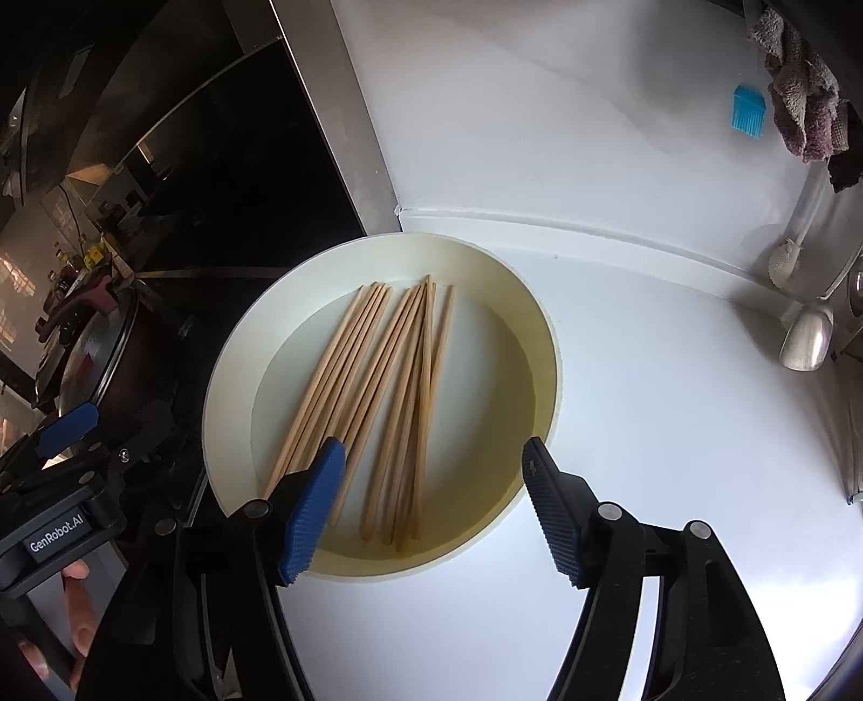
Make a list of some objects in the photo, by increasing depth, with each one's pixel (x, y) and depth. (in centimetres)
blue silicone brush: [304, 527], 7.6 cm
wooden chopstick: [369, 516], 21.9 cm
wooden chopstick: [294, 464], 24.5 cm
cream round pan: [498, 388], 25.5 cm
wooden chopstick: [424, 384], 26.1 cm
wooden chopstick: [334, 405], 26.8 cm
wooden chopstick: [378, 383], 27.3 cm
wooden chopstick: [313, 388], 27.6 cm
wooden chopstick: [440, 346], 27.7 cm

